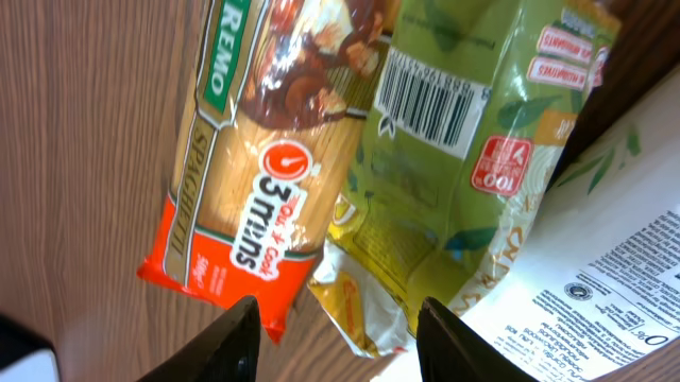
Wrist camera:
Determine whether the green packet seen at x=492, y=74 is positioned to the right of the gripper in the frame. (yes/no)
Yes
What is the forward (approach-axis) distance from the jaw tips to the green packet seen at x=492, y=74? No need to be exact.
About 0.02 meters.
